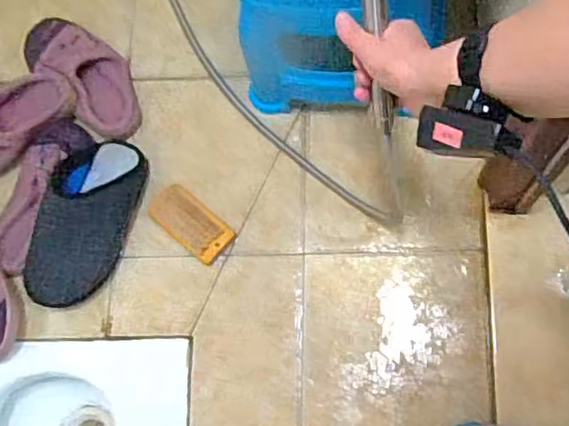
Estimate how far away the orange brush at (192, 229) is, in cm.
90.8
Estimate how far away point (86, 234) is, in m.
0.841
